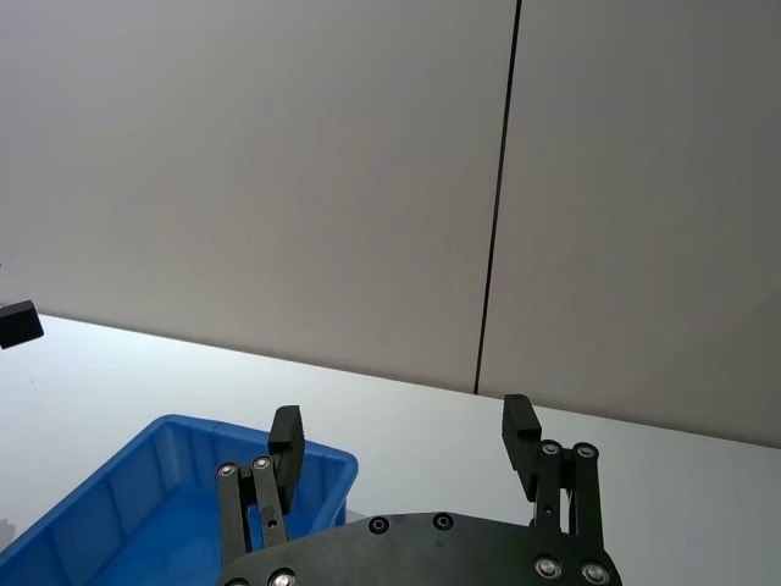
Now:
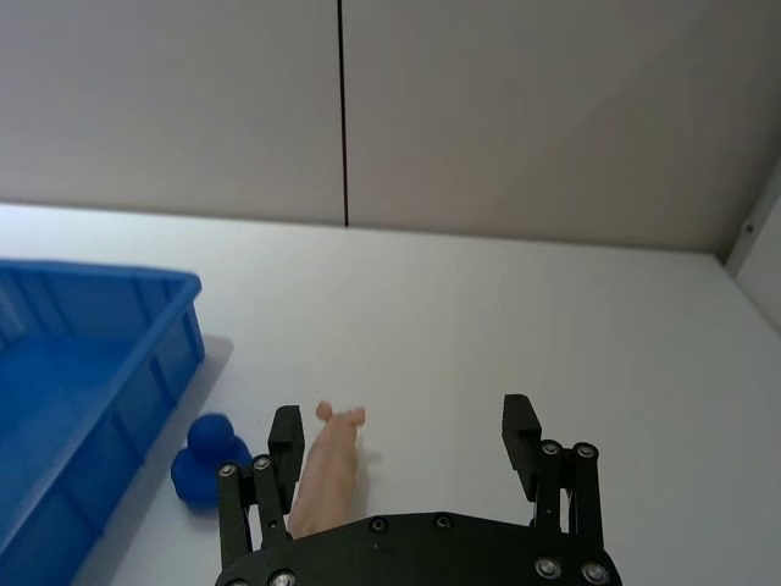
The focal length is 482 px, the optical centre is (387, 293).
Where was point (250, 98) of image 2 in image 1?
[402, 270]
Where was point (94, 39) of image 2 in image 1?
[275, 215]
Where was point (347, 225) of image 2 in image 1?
[476, 392]
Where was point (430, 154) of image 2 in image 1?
[572, 335]
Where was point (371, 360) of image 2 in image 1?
hidden
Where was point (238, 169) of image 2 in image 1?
[379, 329]
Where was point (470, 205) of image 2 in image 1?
[611, 387]
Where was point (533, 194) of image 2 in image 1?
[683, 384]
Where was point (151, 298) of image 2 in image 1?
[307, 473]
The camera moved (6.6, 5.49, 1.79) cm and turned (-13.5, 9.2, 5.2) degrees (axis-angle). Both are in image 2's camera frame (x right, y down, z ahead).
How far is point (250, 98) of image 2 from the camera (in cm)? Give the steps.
Same point in image 1: (402, 270)
Lens distortion: small
Without the rotation = (402, 270) rotated by (13.5, -9.2, -5.2) degrees = (315, 154)
Parallax in x = 315 - 250 = 65 px
Pixels from centre = 315 - 387 = -72 px
Depth = (focal length * move right - pixels from centre * move ahead) / parallax = (482 * 6.6 - (-72) * 1.79) / 65 = (3181.2 - (-128.88)) / 65 = 3310.08 / 65 = 50.9 cm
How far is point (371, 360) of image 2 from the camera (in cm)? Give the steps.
Same point in image 1: hidden, so can't triangulate
Estimated depth: about 39.5 cm
